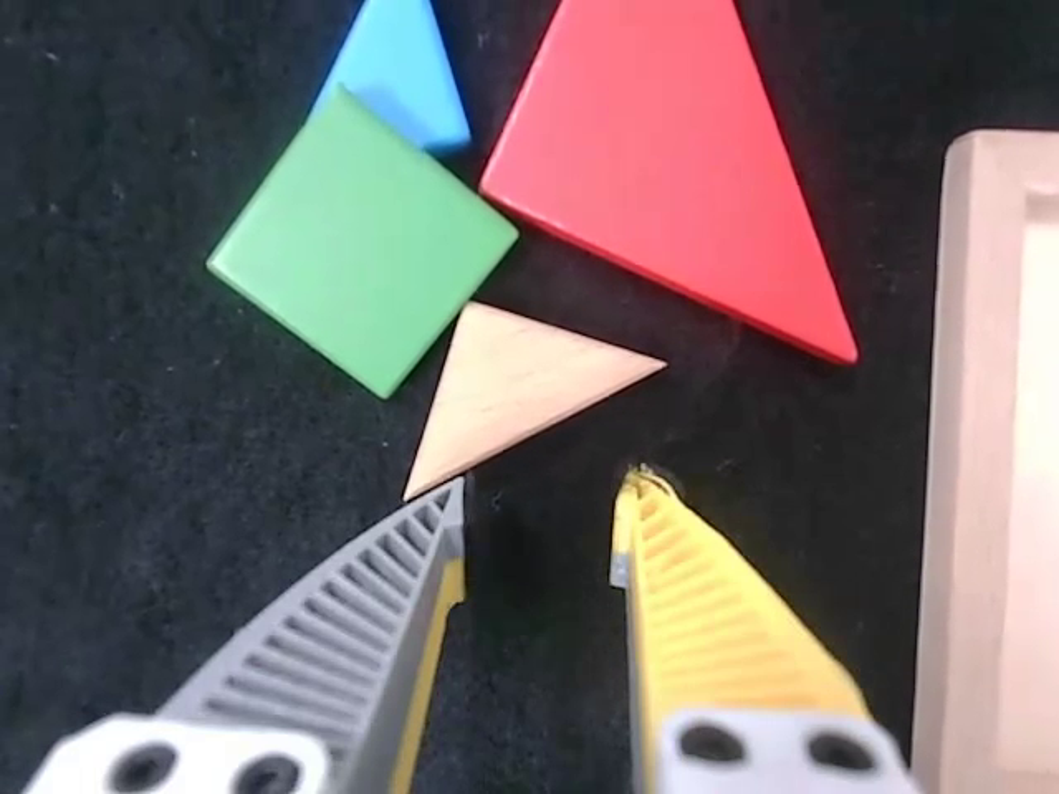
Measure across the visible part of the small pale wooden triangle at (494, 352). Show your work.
True size ≈ 2.4 cm
Edge pixels: (469, 303), (536, 432)
Size in the image = √((536 − 469)² + (432 − 303)²) = 145 px
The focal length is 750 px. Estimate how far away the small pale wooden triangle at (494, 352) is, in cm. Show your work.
Distance = focal length × true size ÷ size in the image = 750 × 2.4 ÷ 145 = 12.4 cm
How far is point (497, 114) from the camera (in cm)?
13.0
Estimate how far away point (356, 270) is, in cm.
11.9
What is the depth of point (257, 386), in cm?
13.1
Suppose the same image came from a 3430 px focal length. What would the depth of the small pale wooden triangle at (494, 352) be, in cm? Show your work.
Distance = focal length × true size ÷ size in the image = 3430 × 2.4 ÷ 145 = 56.8 cm
